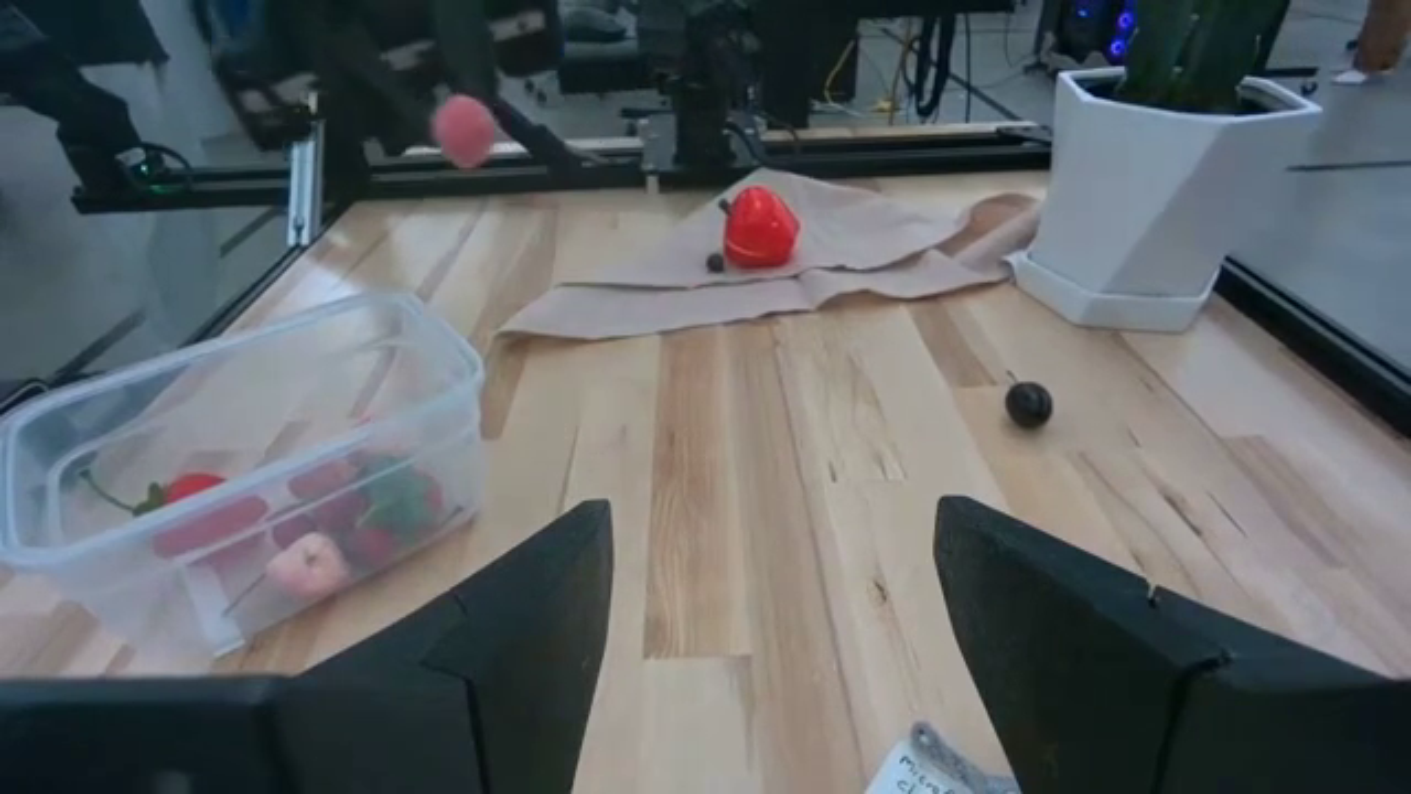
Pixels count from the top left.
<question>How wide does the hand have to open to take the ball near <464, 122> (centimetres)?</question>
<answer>Roughly 3 centimetres</answer>
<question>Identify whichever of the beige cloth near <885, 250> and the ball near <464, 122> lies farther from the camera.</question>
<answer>The beige cloth</answer>
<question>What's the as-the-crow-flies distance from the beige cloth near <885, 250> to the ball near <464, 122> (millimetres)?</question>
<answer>Roughly 343 millimetres</answer>
